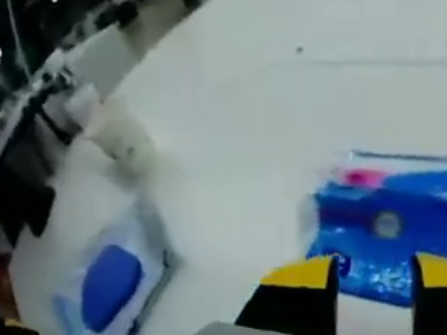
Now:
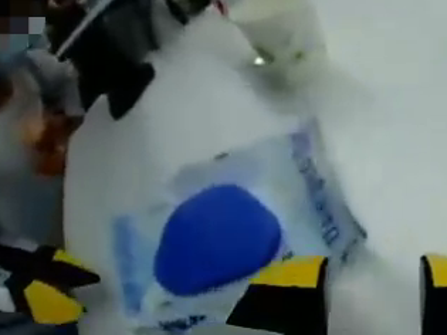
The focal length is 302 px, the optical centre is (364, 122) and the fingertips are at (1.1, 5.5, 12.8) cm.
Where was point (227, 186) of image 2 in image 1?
[110, 246]
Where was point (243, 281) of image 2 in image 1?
[127, 307]
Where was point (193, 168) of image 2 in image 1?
[89, 244]
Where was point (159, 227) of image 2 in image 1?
[79, 291]
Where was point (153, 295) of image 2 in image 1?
out of view
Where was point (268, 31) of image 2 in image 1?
[107, 139]
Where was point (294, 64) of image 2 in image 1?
[130, 158]
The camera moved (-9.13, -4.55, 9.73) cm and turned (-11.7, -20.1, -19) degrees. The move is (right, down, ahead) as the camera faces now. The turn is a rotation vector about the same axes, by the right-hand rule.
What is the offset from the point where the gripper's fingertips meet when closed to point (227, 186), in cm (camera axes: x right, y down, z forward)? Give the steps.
Match in image 1: (110, 246)
Lens distortion: too large to triangulate
Depth by eye ≈ 19.2 cm
Right of the camera ≈ -9.6 cm
Down from the camera ≈ 4.5 cm
Offset = (right, down, depth) - fingertips = (-9.6, 4.5, 19.2) - (1.1, 5.5, 12.8) = (-10.7, -1.0, 6.4) cm
Is that point where the fingertips would close? no
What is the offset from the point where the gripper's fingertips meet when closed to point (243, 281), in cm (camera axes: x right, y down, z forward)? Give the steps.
Match in image 1: (127, 307)
Lens distortion: too large to triangulate
Depth by eye ≈ 15.2 cm
Right of the camera ≈ -7.3 cm
Down from the camera ≈ 9.6 cm
Offset = (right, down, depth) - fingertips = (-7.3, 9.6, 15.2) - (1.1, 5.5, 12.8) = (-8.4, 4.1, 2.4) cm
Is that point where the fingertips would close? no
